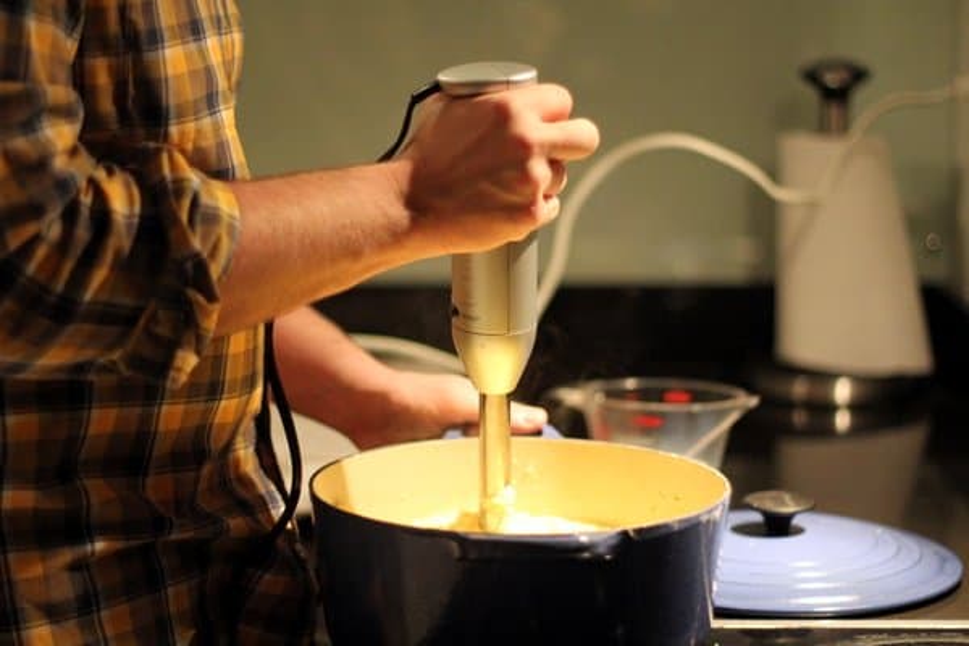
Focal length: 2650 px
Can you tell me whether the immersion blender or the spot at (861, 280) is closer to the camera?
The immersion blender
Say the depth of the pot lid near (824, 562). A rough figure will do.
About 2.0 m
Work out how much farther the spot at (788, 341) lies from the camera than the spot at (165, 175) does. A rough figure will do.
About 1.2 m
camera distance: the pot rim less than the glass measuring cup?
Yep
How much distance lies between the pot lid near (824, 562) and the pot rim near (545, 536), point to point? A rough figure will do.
About 0.4 m
